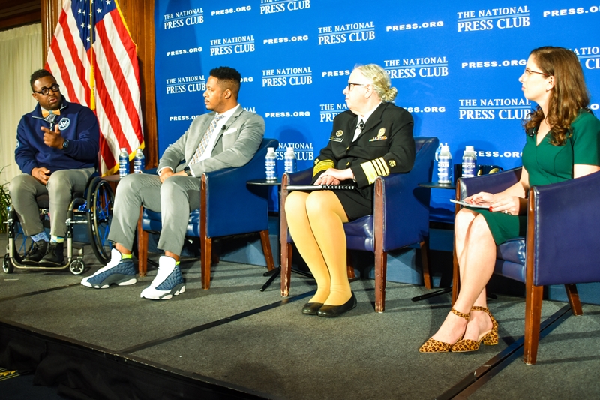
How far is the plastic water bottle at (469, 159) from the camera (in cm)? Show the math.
Opposite edges: (469, 145), (469, 177)
Actual size ≈ 15.3 cm
Size in pixels = 177 − 145 = 32 px
Focal length ≈ 620 px
Distance from the camera = focal length × actual size ÷ size in pixels = 620 × 15.3 ÷ 32 = 296.4 cm
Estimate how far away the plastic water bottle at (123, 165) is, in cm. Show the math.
Opposite edges: (123, 147), (123, 176)
Actual size ≈ 20.3 cm
Size in pixels = 176 − 147 = 29 px
Distance from the camera = focal length × actual size ÷ size in pixels = 620 × 20.3 ÷ 29 = 434.0 cm
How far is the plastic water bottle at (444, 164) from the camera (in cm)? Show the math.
Opposite edges: (445, 143), (444, 184)
Actual size ≈ 20.7 cm
Size in pixels = √((445 − 444)² + (184 − 143)²) = 41 px
Distance from the camera = focal length × actual size ÷ size in pixels = 620 × 20.7 ÷ 41 = 313.0 cm
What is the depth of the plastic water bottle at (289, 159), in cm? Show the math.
Opposite edges: (289, 146), (290, 172)
Actual size ≈ 15.4 cm
Size in pixels = √((290 − 289)² + (172 − 146)²) = 26 px
Distance from the camera = focal length × actual size ÷ size in pixels = 620 × 15.4 ÷ 26 = 367.2 cm
